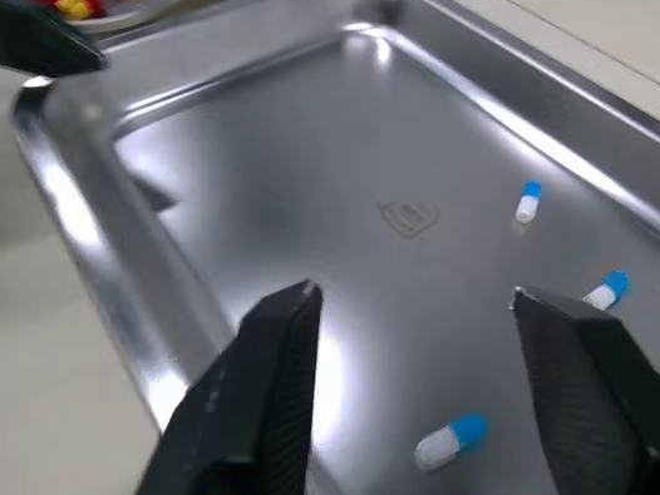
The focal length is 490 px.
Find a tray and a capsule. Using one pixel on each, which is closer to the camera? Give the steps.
Tray: pixel (339, 130), depth ~ 23.5 cm
Capsule: pixel (439, 449), depth ~ 14.4 cm
Compare the depths: 14.4 < 23.5
Closer: capsule
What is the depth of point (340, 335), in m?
0.167
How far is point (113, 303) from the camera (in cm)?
14.4
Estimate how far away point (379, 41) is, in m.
0.284
